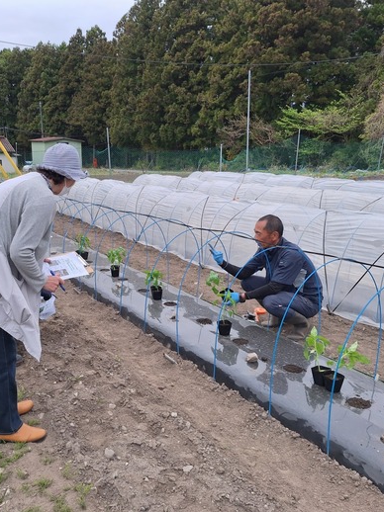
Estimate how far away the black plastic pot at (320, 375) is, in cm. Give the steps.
Edge pixels: (320, 365), (320, 386)
Actual span ≈ 16.5 cm
Span in pixels = 386 − 365 = 21 px
Focal length ≈ 420 px
Distance = focal length × actual span / span in pixels = 420 × 16.5 / 21 = 330.0 cm
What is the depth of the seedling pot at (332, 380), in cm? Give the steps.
Edge pixels: (334, 370), (327, 391)
Actual span ≈ 15.8 cm
Span in pixels = √((334 − 327)² + (391 − 370)²) = 22 px
Distance = focal length × actual span / span in pixels = 420 × 15.8 / 22 = 301.6 cm
